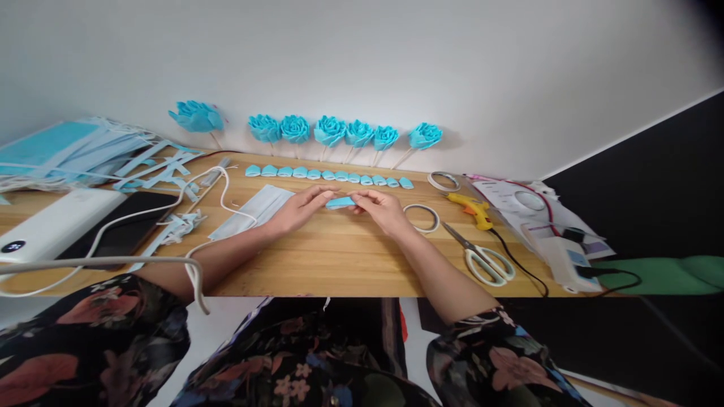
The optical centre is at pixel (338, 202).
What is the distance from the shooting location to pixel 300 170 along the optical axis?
428 millimetres

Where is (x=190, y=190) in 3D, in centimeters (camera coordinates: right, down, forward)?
(-28.3, -3.0, 33.9)

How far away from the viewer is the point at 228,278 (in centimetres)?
26.2

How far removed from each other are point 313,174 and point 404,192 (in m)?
0.235

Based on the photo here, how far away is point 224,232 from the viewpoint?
303mm

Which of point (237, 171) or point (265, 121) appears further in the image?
point (237, 171)

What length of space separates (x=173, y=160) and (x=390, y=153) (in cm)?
49.1

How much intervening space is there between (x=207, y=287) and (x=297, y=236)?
0.489 feet

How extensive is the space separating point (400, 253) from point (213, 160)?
0.482 m

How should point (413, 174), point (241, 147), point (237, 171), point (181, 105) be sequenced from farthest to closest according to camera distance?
point (413, 174) > point (241, 147) > point (237, 171) > point (181, 105)

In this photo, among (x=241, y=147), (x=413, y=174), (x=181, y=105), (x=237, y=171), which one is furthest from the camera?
(x=413, y=174)

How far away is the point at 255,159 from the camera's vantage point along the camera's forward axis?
0.433m

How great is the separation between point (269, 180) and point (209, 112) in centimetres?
18.2

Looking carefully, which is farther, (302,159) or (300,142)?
(302,159)

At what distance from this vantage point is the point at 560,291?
0.343m

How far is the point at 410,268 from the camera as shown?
0.311m

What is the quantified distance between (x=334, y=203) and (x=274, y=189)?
0.149 m

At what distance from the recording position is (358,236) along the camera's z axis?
1.104ft

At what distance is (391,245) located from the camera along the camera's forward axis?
335mm

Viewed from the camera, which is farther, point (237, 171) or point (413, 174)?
point (413, 174)

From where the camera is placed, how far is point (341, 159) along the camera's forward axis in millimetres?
478

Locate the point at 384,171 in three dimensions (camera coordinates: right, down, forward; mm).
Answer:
(126, -112, 488)

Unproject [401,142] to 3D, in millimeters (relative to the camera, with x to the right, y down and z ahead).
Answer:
(155, -192, 431)
